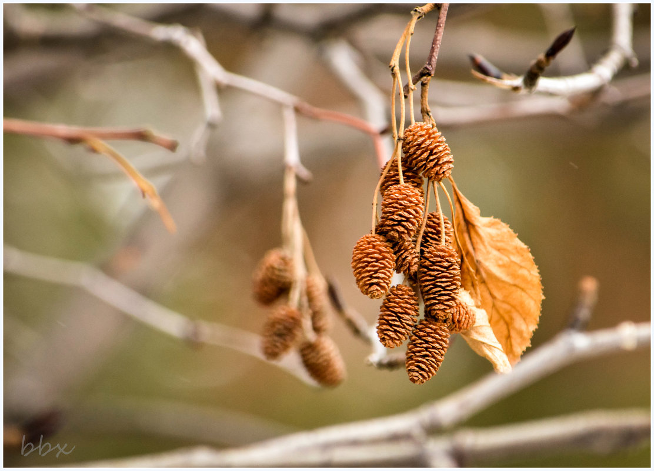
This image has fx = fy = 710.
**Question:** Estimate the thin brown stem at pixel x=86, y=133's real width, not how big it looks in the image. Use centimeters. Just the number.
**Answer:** 0.3

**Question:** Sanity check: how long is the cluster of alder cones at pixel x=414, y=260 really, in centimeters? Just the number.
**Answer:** 4.5

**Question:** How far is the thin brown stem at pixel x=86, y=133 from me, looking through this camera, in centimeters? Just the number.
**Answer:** 16.4

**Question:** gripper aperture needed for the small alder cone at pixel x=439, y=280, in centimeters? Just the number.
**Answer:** 0.7

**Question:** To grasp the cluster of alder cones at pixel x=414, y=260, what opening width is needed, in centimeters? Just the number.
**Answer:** 1.9

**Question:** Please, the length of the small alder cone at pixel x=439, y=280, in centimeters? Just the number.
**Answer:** 1.3

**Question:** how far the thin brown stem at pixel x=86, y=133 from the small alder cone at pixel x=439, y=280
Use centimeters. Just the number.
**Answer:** 9.0

